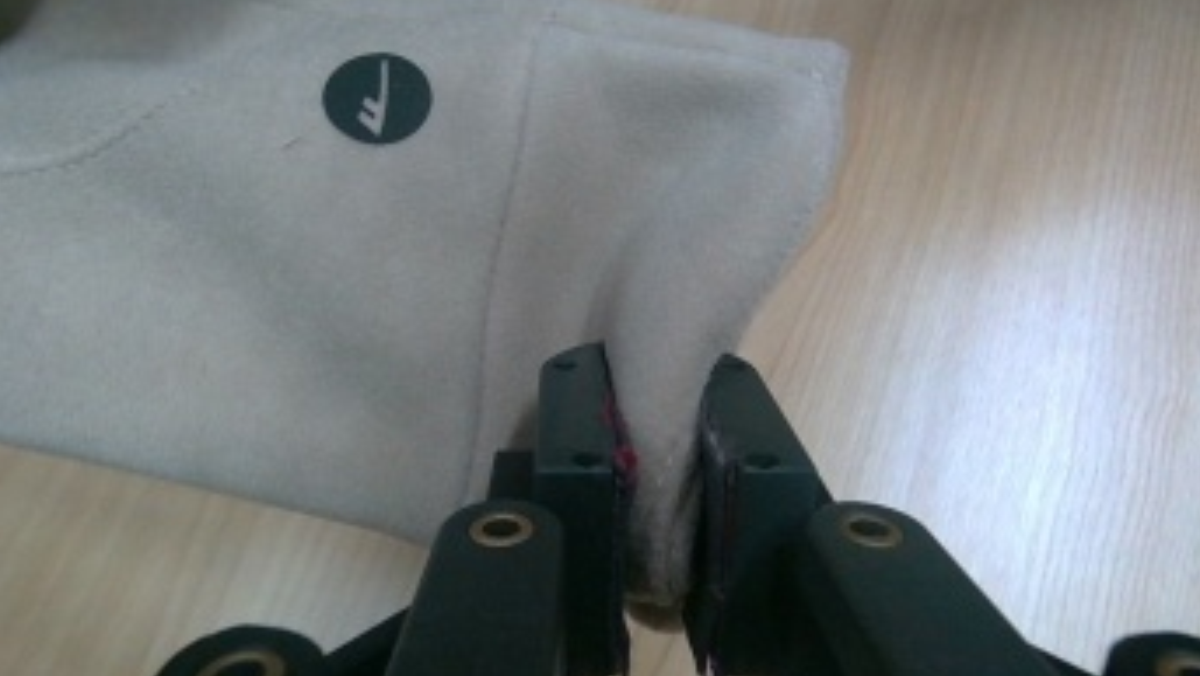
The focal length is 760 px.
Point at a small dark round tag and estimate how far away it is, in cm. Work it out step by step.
Location: (376, 92)
Edge pixels: (323, 98), (432, 98)
Apparent span = 432 − 323 = 109 px
True span ≈ 2.8 cm
Distance = focal length × true span ÷ apparent span = 760 × 2.8 ÷ 109 = 19.5 cm
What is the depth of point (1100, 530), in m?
0.173
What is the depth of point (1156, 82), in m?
0.210
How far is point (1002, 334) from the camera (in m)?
0.191
